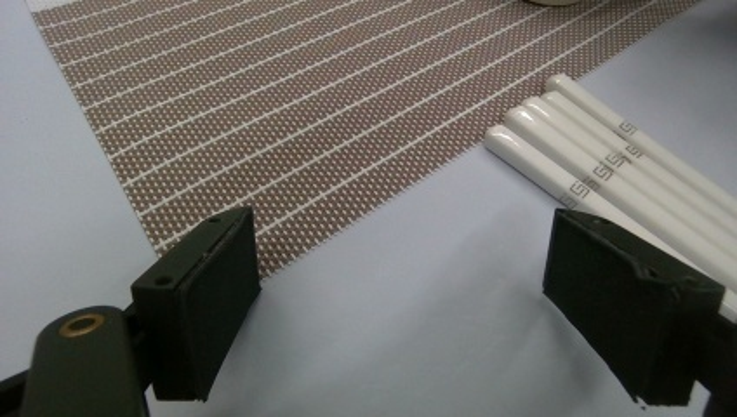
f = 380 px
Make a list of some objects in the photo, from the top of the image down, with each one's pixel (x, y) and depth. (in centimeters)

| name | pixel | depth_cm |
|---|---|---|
| white chopstick | [565, 86] | 13.5 |
| brown striped placemat | [312, 115] | 13.1 |
| white chopstick | [499, 139] | 12.2 |
| white chopstick | [617, 160] | 12.0 |
| white chopstick | [711, 211] | 11.3 |
| white chopstick | [678, 235] | 10.8 |

